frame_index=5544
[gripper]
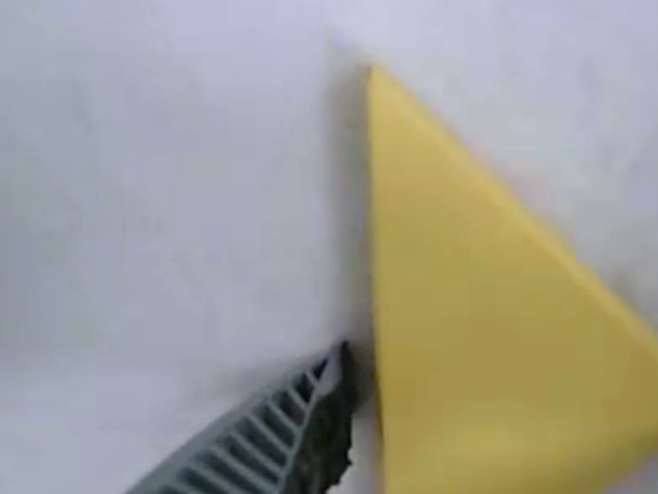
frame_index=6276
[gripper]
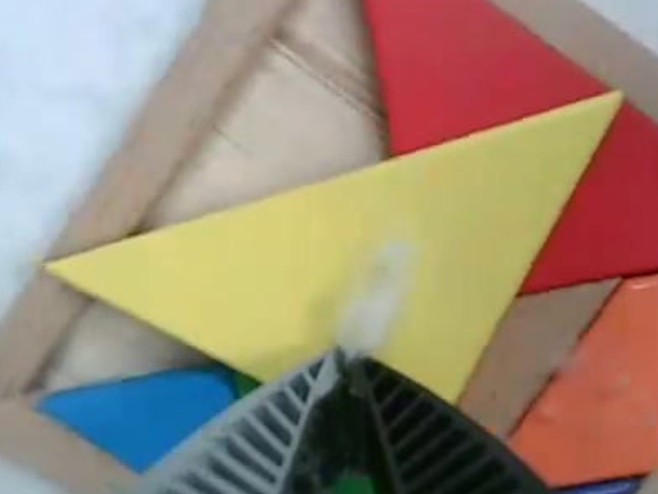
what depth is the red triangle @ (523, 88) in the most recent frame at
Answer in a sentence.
The distance from the camera to the red triangle @ (523, 88) in the most recent frame comes out to 119 millimeters.
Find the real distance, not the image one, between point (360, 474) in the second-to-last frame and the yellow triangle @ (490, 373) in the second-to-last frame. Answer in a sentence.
Between point (360, 474) in the second-to-last frame and the yellow triangle @ (490, 373) in the second-to-last frame, the distance is 35 millimeters.
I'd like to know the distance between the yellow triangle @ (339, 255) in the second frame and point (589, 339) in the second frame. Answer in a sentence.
Point (589, 339) in the second frame lies at a distance from the yellow triangle @ (339, 255) in the second frame of about 44 millimeters.
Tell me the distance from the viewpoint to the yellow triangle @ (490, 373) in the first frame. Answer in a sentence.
Along the camera's viewing axis, the yellow triangle @ (490, 373) in the first frame is 117 millimeters out.
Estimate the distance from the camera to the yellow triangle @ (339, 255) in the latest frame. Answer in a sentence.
Measured from the camera, the yellow triangle @ (339, 255) in the latest frame is 125 millimeters away.
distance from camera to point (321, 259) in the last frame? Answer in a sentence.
The z-distance from the camera to point (321, 259) in the last frame is 125 millimeters.
